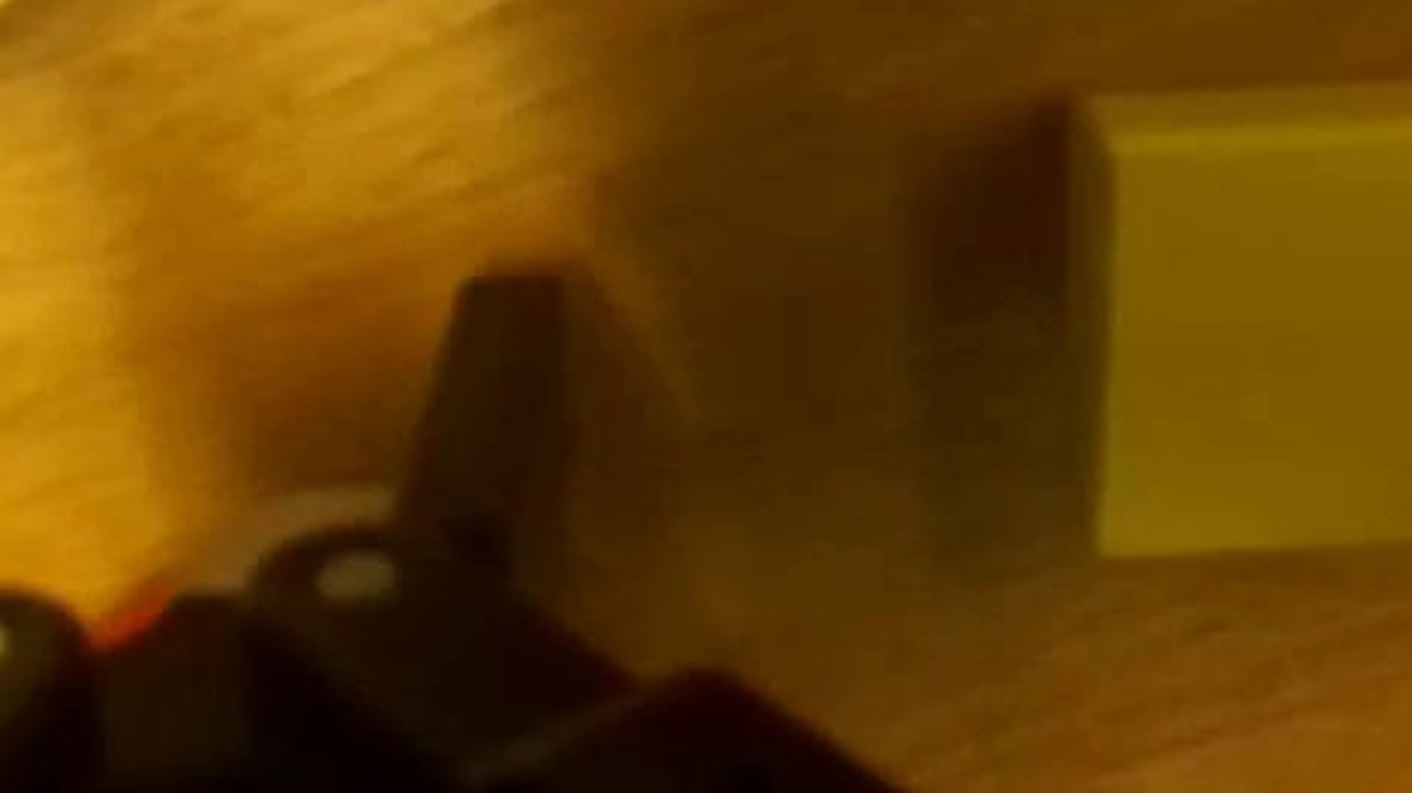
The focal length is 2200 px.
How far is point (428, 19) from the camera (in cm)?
15.4
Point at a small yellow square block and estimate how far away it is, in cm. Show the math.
Location: (1281, 205)
Endpoints: (1280, 92), (1301, 545)
Span in pixels = sqrt((1301 - 1280)**2 + (545 - 92)**2) = 453 px
Real span ~ 3.3 cm
Distance from the camera = focal length * real span / span in pixels = 2200 * 3.3 / 453 = 16.0 cm
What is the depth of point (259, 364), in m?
0.162
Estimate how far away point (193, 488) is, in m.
0.165
